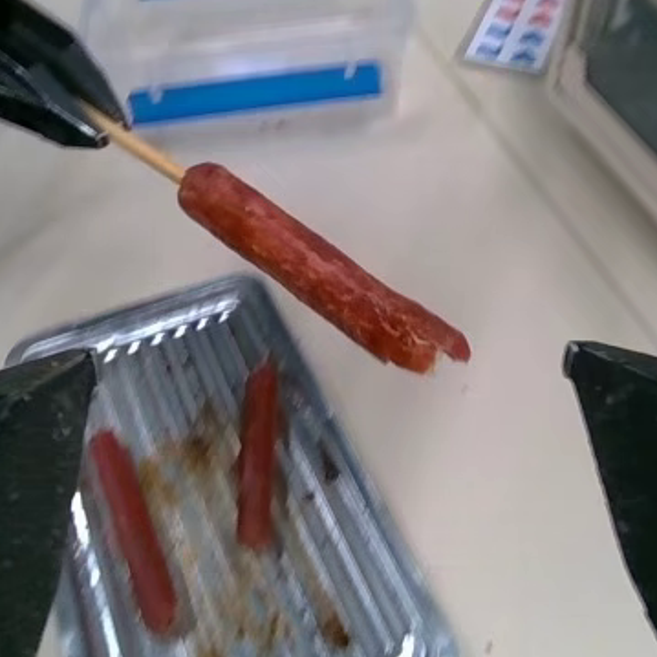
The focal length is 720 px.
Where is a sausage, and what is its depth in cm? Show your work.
Position in the image: (377, 317)
Edge pixels: (184, 181), (436, 357)
Size in pixels = √((436 - 184)² + (357 - 181)²) = 307 px
True size ≈ 8.7 cm
Distance = focal length × true size / size in pixels = 720 × 8.7 / 307 = 20.4 cm
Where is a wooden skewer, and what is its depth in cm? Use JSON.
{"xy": [150, 154], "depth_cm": 24.3}
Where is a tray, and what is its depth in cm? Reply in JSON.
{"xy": [317, 639], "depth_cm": 27.3}
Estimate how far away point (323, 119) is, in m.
0.459
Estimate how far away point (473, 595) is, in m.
0.287
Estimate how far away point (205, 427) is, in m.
0.327
